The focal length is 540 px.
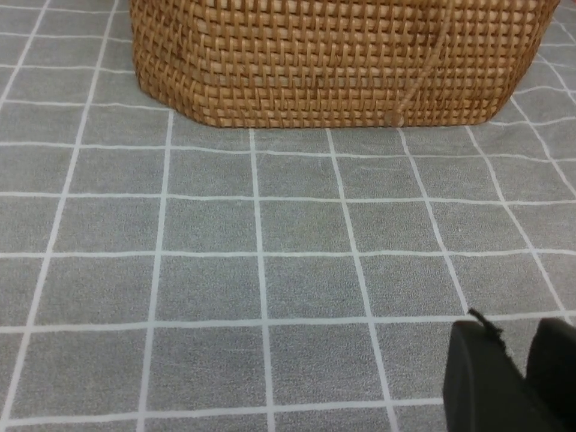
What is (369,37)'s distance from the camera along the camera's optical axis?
0.310 metres

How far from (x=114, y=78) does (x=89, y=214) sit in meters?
0.127

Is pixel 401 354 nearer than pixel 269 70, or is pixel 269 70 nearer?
pixel 401 354

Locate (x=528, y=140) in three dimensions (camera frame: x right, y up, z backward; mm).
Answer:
(165, 52, -370)

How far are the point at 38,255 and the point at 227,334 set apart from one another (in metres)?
0.095

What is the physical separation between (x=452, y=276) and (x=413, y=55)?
5.40 inches

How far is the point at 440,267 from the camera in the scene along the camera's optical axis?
274mm

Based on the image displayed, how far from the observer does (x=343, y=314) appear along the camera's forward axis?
245 millimetres

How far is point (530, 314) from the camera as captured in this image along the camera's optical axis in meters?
0.259

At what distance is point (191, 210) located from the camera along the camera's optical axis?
0.924 feet

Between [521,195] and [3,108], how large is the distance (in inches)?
12.24

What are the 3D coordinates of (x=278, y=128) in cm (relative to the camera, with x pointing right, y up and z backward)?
(-0.6, 5.5, -34.2)

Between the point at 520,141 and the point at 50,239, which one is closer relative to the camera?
the point at 50,239

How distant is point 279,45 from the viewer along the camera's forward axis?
0.999 feet

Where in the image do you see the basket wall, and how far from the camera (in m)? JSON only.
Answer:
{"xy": [332, 60], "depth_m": 0.316}

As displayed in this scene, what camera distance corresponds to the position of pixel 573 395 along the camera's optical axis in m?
0.098

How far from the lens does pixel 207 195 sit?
0.956 feet
